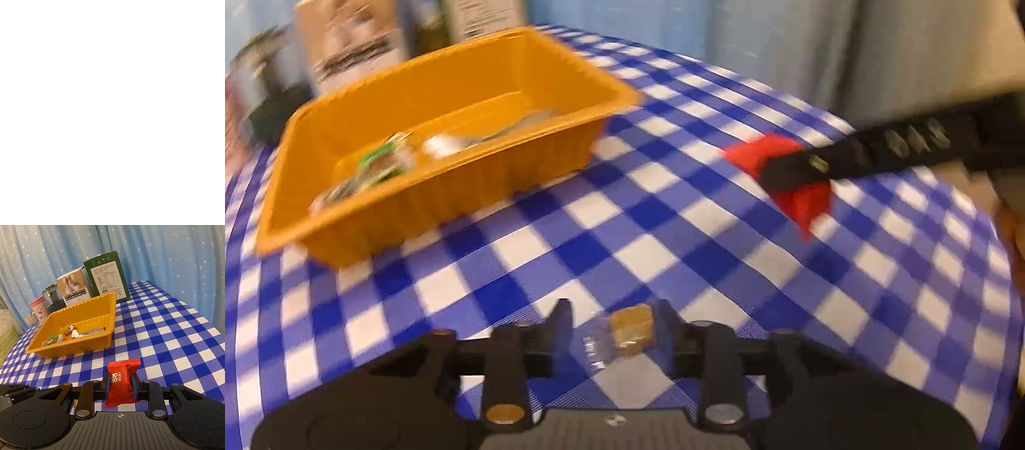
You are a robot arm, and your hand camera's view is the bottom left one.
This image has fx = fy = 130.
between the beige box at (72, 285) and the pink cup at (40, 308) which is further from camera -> The pink cup, by depth.
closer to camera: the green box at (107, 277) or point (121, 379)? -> I'd say point (121, 379).
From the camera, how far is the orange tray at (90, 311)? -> Around 43.7 cm.
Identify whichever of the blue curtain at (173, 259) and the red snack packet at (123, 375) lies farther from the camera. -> Farther: the blue curtain
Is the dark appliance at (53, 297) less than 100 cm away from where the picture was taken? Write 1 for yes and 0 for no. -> 1
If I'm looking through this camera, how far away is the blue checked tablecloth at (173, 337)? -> Roughly 26.7 cm.
